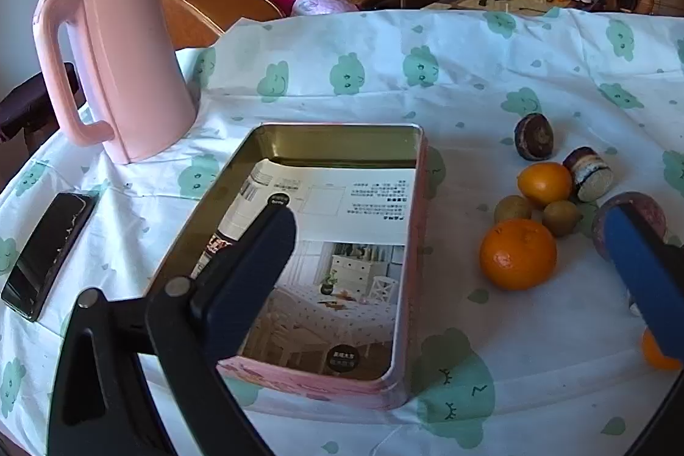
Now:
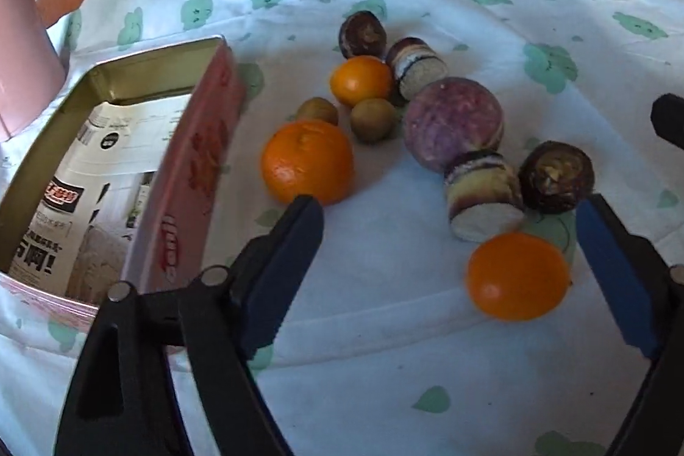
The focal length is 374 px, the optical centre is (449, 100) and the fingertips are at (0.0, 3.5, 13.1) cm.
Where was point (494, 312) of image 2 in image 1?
[658, 365]
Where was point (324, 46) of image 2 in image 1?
[492, 137]
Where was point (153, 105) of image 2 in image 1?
[326, 172]
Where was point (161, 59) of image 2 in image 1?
[341, 132]
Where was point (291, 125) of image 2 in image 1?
[507, 222]
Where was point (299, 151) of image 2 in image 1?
[524, 248]
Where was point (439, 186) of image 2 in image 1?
[612, 273]
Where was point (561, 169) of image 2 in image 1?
out of view
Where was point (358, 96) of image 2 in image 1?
[547, 197]
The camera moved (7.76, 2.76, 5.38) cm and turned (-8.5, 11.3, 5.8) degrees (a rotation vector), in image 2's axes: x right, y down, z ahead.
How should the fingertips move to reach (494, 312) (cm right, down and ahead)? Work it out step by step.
Same point in image 1: (658, 365)
Lens distortion: too large to triangulate
Estimated depth ≈ 11.9 cm
Right of the camera ≈ 1.6 cm
Down from the camera ≈ 7.7 cm
Offset = (right, down, depth) − fingertips = (1.6, 7.7, 11.9) − (0.0, 3.5, 13.1) = (1.6, 4.2, -1.2) cm
Between the fingers? no
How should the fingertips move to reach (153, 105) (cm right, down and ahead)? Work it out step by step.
Same point in image 1: (326, 172)
Lens distortion: too large to triangulate
Estimated depth ≈ 23.0 cm
Right of the camera ≈ -23.7 cm
Down from the camera ≈ 0.4 cm
Offset = (right, down, depth) − fingertips = (-23.7, 0.4, 23.0) − (0.0, 3.5, 13.1) = (-23.7, -3.1, 9.9) cm
Between the fingers? no
